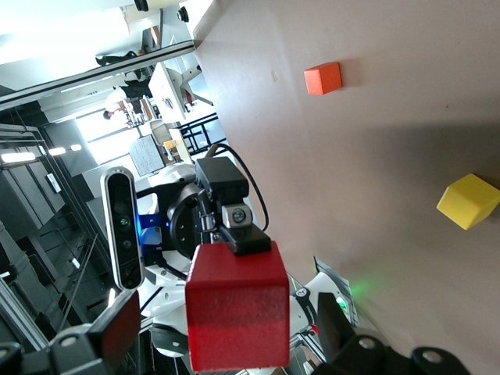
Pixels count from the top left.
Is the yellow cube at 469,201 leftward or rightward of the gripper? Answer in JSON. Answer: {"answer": "right"}
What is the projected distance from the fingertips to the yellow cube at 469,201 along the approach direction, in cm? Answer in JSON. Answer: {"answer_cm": 23.2}
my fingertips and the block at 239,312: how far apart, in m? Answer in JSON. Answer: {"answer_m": 0.036}
